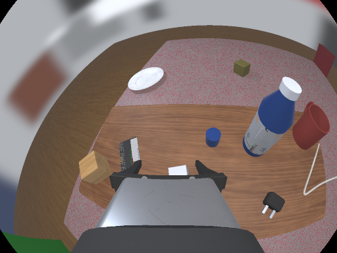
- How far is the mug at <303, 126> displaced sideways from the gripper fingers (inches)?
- Looks like 11.7in to the right.
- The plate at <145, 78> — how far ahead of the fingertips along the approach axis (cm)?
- 33.7cm more.
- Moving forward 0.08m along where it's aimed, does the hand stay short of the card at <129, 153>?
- Yes
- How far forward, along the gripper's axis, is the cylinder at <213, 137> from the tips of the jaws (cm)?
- About 9.2cm.
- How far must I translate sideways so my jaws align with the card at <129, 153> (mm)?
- 96mm to the left, approximately.
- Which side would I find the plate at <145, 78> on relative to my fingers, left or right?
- Pretty sure it's left.
